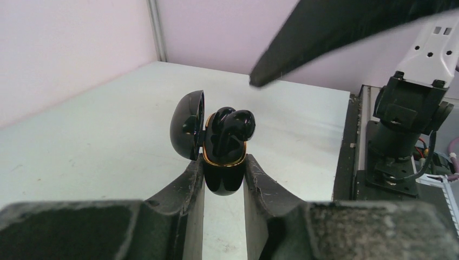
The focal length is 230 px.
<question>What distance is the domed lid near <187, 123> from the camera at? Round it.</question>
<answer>11 cm</answer>
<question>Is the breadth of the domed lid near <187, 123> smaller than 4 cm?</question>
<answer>Yes</answer>
